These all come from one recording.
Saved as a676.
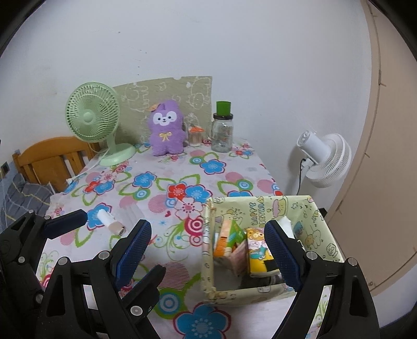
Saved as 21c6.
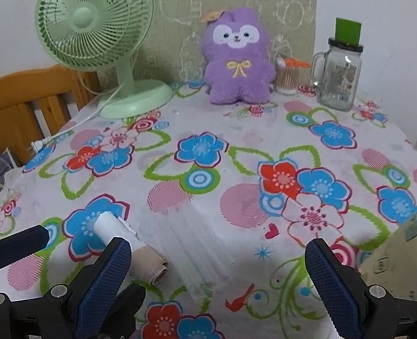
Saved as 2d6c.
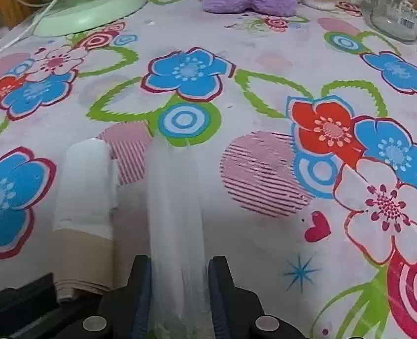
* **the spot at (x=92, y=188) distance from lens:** 15.3 cm
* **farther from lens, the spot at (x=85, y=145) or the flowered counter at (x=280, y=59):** the flowered counter at (x=280, y=59)
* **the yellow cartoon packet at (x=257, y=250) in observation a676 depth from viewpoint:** 20.3 cm
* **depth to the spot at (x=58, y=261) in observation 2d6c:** 12.0 cm
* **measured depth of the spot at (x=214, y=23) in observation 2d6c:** 31.8 cm
